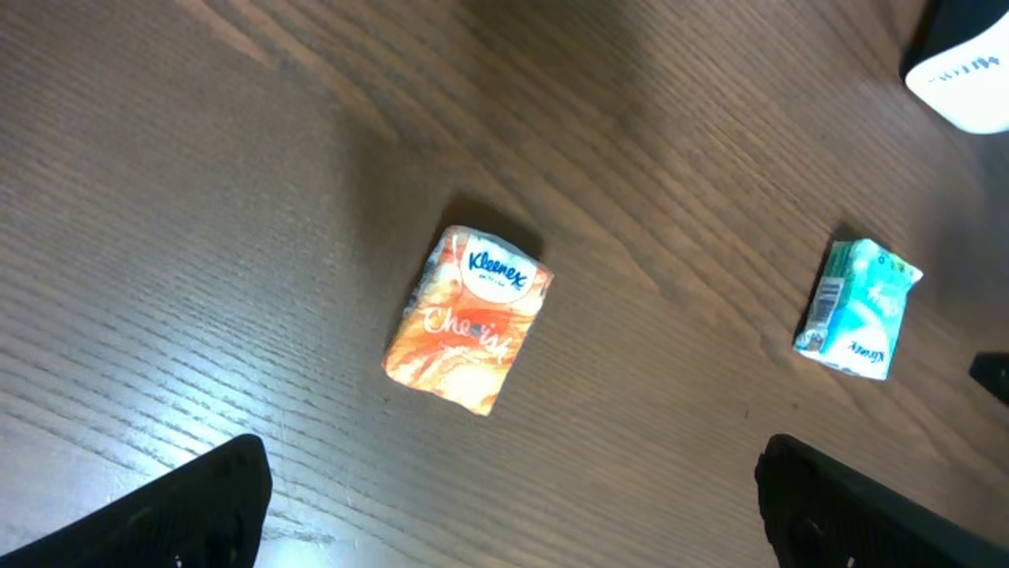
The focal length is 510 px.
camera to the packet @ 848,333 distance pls 0.301 meters.
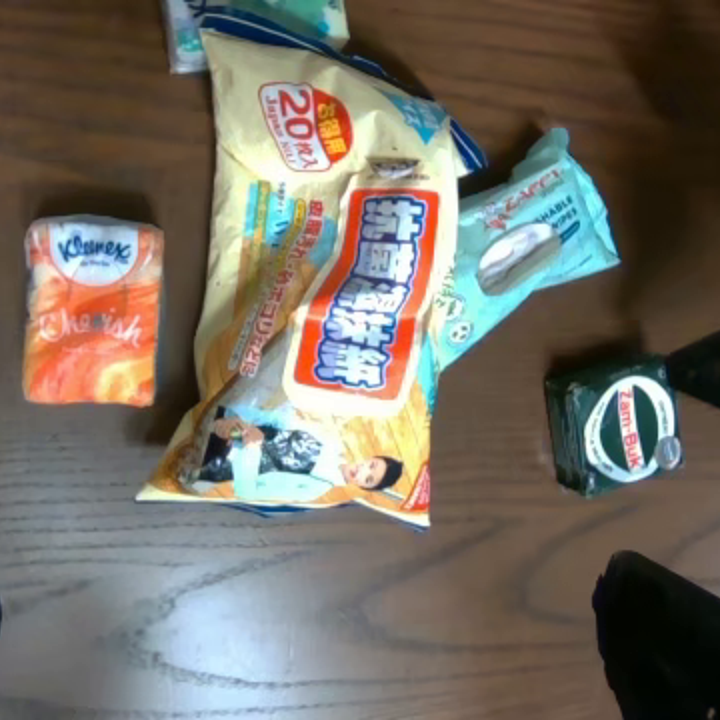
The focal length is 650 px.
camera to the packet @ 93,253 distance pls 0.252 meters.
